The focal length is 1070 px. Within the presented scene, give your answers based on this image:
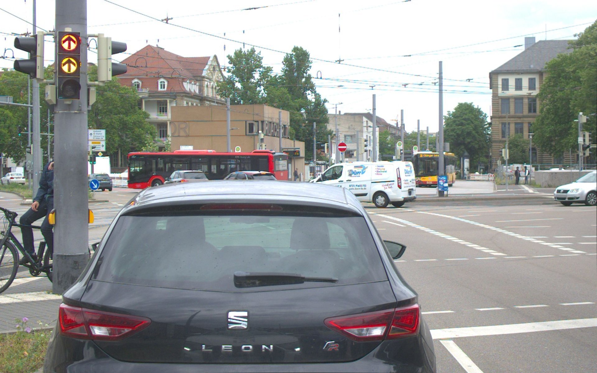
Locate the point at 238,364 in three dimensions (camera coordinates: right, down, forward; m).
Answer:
(-0.23, 0.71, 4.18)

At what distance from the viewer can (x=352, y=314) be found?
4313 mm

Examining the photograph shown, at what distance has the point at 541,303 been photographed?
12.8m

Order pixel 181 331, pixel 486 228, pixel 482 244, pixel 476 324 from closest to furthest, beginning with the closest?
1. pixel 181 331
2. pixel 476 324
3. pixel 482 244
4. pixel 486 228

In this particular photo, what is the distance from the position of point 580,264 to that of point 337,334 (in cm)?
1540

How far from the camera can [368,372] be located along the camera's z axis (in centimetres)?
430

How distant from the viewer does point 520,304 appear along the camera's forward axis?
1276cm

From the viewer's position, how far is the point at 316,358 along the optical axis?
4.19 metres

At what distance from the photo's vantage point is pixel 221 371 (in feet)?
13.7

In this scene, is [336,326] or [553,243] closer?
[336,326]

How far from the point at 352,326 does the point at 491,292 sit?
998 centimetres

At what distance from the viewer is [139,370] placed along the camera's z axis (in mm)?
4204

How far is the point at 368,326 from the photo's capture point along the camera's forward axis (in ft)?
14.0

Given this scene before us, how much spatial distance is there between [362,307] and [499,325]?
6807 millimetres

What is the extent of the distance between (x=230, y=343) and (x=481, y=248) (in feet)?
60.5

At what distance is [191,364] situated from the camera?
4.19 m

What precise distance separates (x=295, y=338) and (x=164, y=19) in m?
23.8

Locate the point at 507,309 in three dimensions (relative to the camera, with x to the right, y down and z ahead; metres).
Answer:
(2.40, 1.44, 12.13)

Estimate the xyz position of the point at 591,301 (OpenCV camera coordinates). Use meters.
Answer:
(3.64, 1.46, 13.15)

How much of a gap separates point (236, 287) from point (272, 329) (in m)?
0.26

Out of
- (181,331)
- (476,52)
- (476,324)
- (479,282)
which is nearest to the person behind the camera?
(181,331)

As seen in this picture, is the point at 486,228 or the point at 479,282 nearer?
the point at 479,282

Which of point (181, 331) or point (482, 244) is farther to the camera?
point (482, 244)
